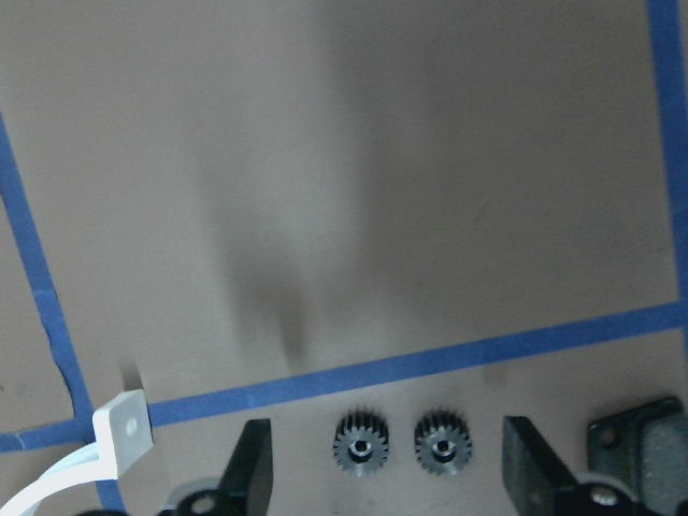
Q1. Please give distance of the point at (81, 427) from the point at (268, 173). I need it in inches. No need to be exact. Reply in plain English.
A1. From the point at (81, 427) to the point at (268, 173) it is 5 in.

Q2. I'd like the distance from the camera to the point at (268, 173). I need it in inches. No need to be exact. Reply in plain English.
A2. Measured from the camera, the point at (268, 173) is 7 in away.

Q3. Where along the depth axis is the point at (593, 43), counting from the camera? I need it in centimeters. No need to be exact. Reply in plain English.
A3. The point at (593, 43) sits 17 cm from the camera.

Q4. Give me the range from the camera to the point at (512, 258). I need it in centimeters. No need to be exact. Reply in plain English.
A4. From the lens, the point at (512, 258) is about 18 cm away.

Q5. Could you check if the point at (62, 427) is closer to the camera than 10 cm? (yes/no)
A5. no

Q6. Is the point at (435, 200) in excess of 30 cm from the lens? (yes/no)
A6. no

